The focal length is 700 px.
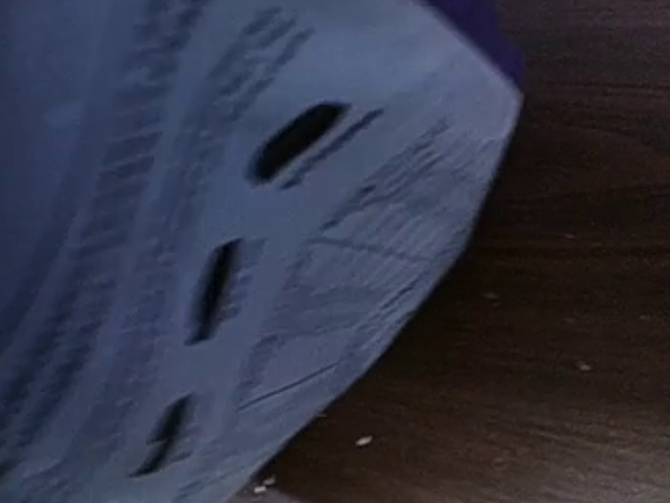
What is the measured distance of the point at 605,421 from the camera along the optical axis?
218 millimetres

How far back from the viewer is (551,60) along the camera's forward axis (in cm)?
25.5

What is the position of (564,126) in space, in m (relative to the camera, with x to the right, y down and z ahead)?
(0.086, -0.045, 0.248)

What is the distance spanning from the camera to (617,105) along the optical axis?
236 mm

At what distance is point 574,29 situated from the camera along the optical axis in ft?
0.82

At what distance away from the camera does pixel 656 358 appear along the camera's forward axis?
21.2cm

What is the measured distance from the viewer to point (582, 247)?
0.24 m

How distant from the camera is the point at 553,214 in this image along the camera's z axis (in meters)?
0.24

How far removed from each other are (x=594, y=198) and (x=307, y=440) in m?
0.15

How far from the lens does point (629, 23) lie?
23.7cm

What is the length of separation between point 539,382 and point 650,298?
0.05 metres

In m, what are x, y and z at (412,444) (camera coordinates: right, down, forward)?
(0.030, 0.074, 0.259)

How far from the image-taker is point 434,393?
0.845 ft

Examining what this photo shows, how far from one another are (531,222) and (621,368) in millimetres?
63

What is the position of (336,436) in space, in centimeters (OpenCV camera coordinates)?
(0.1, 7.5, 27.9)
